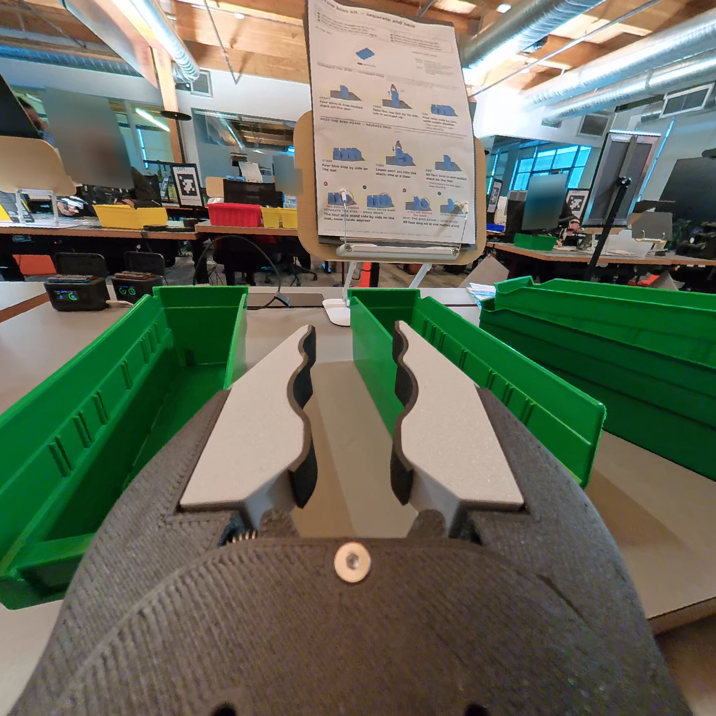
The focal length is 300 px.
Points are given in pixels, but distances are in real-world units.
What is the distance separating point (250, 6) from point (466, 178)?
563.2 centimetres

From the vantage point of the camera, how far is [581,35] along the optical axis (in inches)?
165.89

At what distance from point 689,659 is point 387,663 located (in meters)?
0.27

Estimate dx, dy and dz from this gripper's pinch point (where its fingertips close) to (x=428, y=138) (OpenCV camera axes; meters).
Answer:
(0.121, -0.362, 0.363)

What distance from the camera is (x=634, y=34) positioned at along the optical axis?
4.43 m

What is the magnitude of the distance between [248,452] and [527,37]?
16.803 ft

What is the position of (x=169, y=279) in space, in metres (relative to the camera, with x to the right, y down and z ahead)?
(-1.695, -0.703, 2.702)

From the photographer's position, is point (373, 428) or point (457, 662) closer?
point (457, 662)

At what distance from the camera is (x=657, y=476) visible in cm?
27.4

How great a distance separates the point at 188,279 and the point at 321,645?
3.31 m

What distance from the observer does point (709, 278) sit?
299.3cm

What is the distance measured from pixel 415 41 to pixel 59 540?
820 mm

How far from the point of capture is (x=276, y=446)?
0.07m

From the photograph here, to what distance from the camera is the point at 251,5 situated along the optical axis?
3.89 m

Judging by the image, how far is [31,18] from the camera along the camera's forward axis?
4.38 meters

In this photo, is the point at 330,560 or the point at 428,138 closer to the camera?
the point at 330,560

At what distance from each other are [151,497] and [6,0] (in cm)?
805.1

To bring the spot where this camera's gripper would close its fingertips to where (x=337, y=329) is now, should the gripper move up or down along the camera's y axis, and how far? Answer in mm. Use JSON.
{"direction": "up", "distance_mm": 38}

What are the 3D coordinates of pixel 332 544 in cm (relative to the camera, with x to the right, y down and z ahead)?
(-0.5, 3.3, 5.2)

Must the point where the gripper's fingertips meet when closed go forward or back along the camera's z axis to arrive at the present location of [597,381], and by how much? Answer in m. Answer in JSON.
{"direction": "forward", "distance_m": 0.159}

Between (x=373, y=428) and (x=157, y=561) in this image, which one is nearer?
(x=157, y=561)

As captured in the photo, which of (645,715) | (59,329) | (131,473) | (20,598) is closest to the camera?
(645,715)

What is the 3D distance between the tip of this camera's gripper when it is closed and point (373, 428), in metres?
0.18

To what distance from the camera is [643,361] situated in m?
0.28

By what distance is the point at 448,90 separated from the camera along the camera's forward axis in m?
0.54

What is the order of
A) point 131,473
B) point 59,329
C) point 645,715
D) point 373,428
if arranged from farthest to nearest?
point 59,329, point 373,428, point 131,473, point 645,715

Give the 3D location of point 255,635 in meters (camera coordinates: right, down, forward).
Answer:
(-0.014, 0.039, 0.043)
